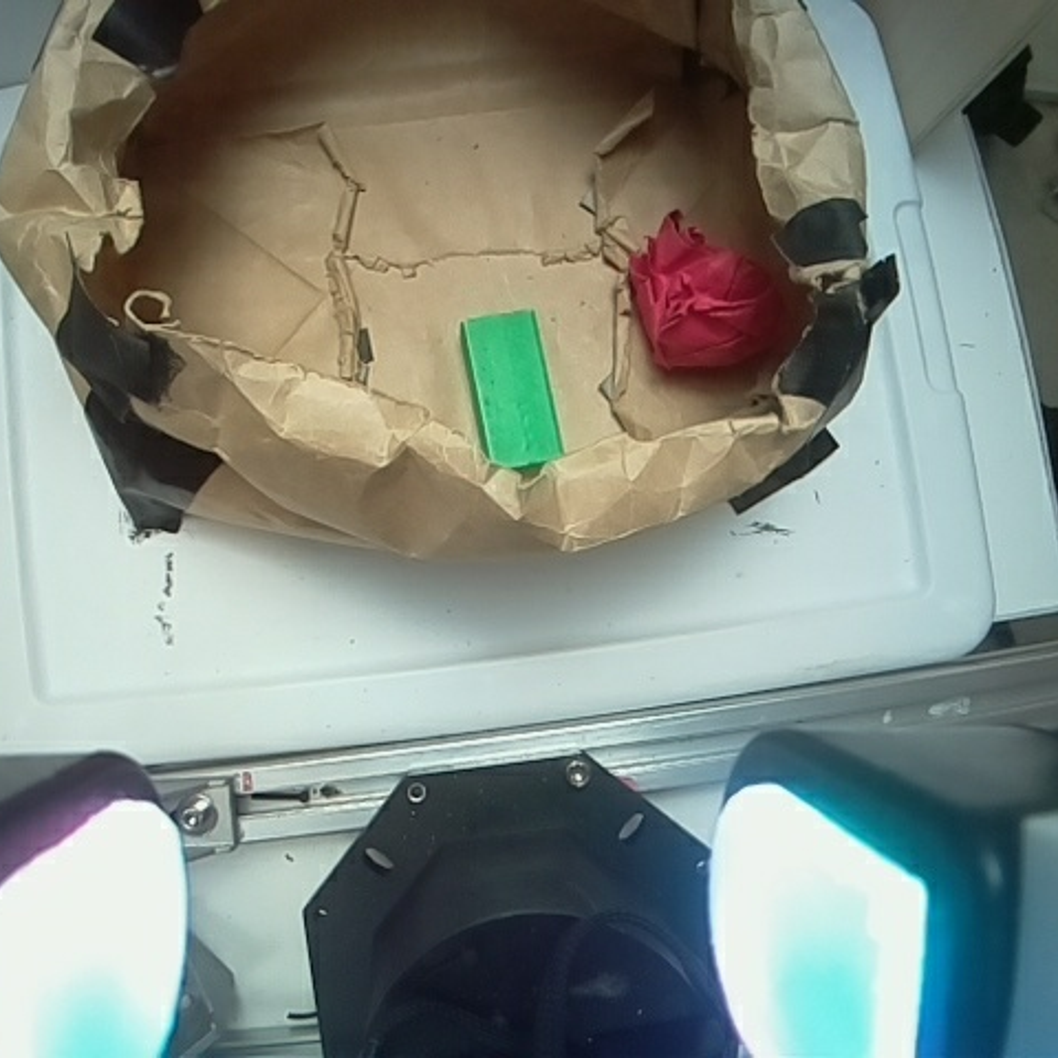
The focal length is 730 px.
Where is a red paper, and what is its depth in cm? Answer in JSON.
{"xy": [708, 303], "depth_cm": 24.7}
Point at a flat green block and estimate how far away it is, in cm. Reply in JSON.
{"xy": [514, 386], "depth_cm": 28.5}
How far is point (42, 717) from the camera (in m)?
0.29
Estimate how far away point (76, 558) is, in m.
0.29
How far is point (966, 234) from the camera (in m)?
0.30
